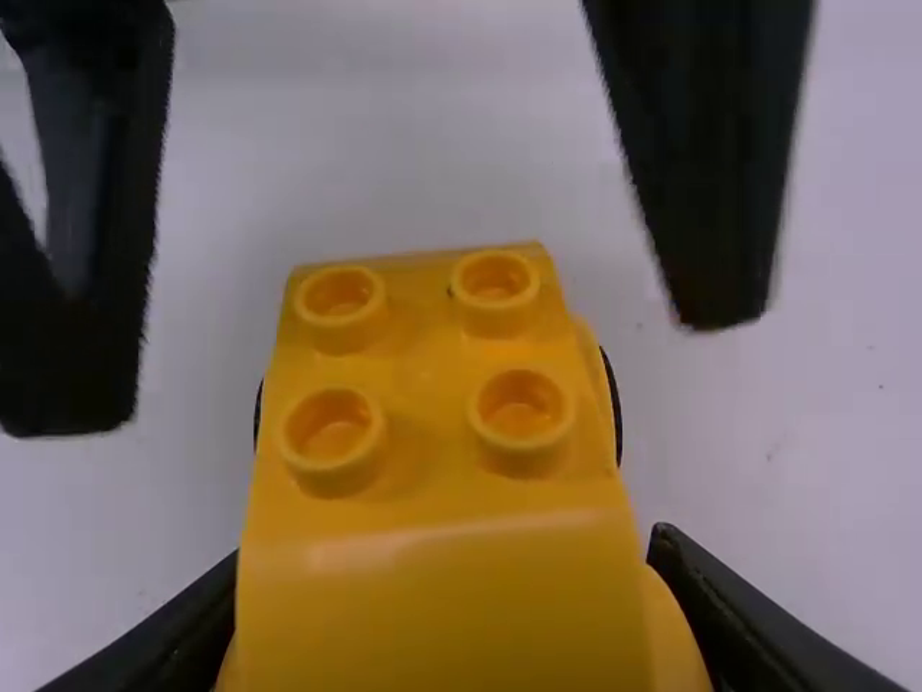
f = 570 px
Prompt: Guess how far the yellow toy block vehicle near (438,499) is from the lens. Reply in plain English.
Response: The z-distance from the camera to the yellow toy block vehicle near (438,499) is 55 millimetres.

